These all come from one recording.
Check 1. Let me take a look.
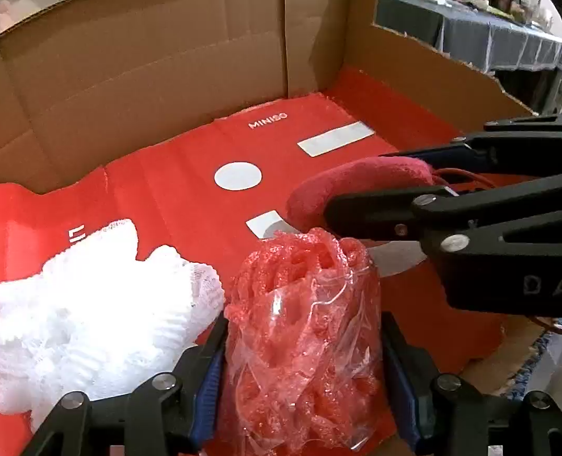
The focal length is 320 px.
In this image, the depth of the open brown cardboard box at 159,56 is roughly 20 centimeters.
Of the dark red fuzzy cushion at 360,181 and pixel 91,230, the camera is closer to the dark red fuzzy cushion at 360,181.
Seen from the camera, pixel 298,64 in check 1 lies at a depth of 26 centimeters.
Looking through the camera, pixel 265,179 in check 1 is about 21 centimeters away.
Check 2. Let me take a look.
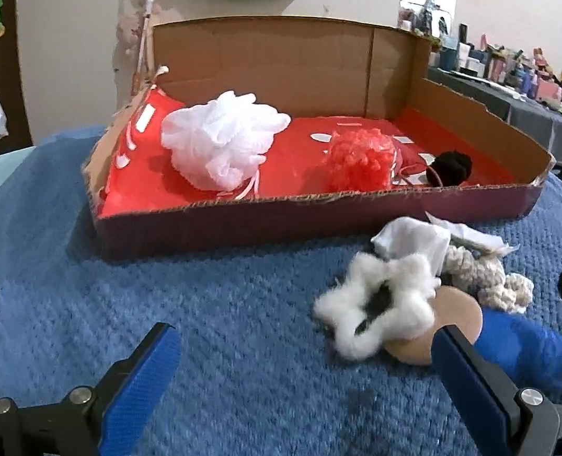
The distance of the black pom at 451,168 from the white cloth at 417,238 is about 13 centimeters.
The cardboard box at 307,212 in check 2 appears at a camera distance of 19 centimeters.
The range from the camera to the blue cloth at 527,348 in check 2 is 12 centimeters.
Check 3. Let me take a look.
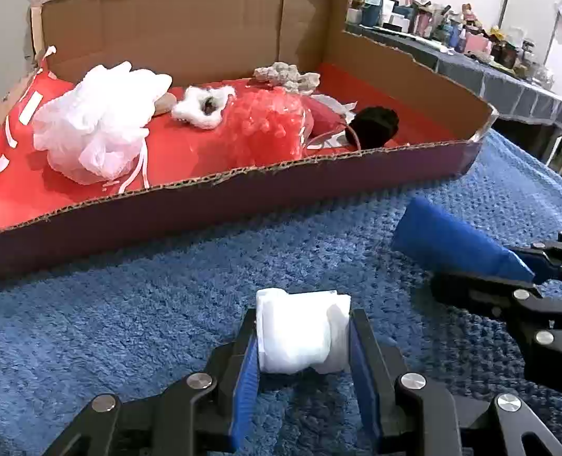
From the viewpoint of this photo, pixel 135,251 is 16 centimeters away.
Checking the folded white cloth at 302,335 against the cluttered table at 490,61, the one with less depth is the folded white cloth.
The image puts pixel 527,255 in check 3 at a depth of 13 centimeters.
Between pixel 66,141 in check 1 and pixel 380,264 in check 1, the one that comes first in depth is pixel 380,264 in check 1.
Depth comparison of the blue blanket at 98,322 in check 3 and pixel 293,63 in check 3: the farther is pixel 293,63 in check 3.
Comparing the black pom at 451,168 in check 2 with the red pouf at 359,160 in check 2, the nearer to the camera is the red pouf.
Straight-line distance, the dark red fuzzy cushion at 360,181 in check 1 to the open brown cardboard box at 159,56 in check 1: 18 centimeters.
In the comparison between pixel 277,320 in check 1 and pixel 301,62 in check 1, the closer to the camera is pixel 277,320 in check 1.
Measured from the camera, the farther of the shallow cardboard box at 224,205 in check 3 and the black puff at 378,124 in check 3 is the black puff.
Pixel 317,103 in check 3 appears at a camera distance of 25 centimeters.
